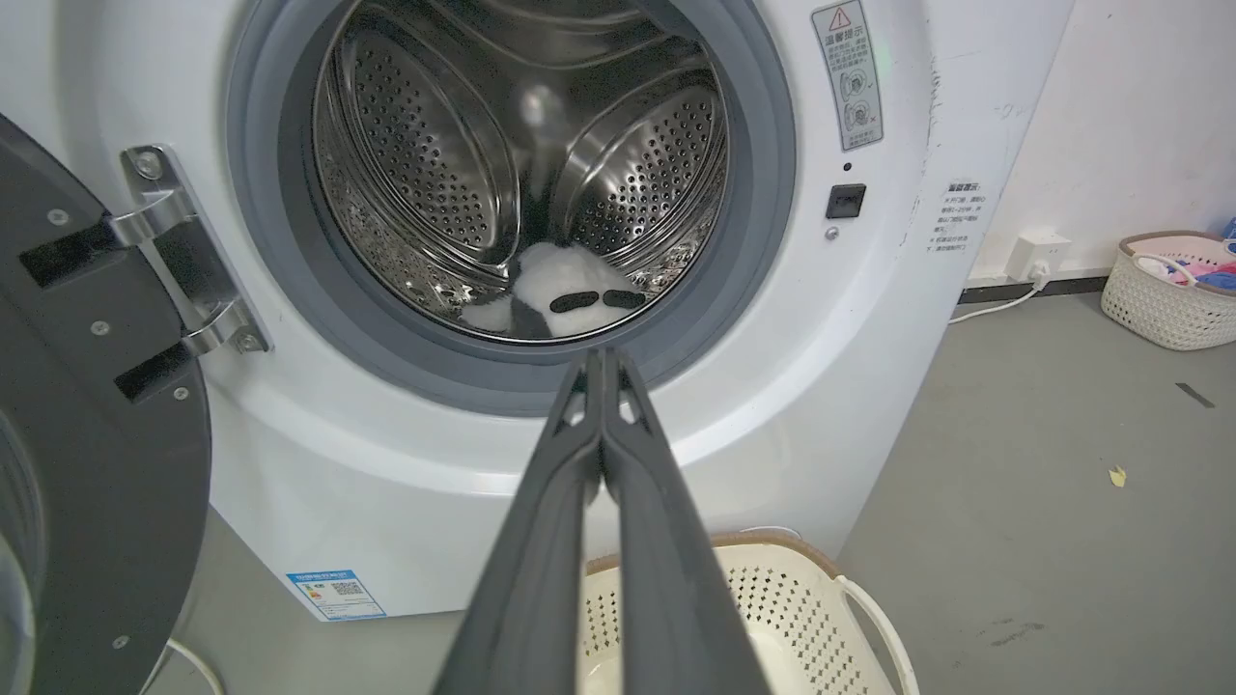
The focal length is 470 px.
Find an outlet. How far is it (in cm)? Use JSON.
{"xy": [1040, 247], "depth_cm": 90.5}
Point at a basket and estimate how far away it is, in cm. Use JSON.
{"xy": [792, 590], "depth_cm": 47.6}
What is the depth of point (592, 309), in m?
0.49
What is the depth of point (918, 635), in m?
0.51
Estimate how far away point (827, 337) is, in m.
0.35
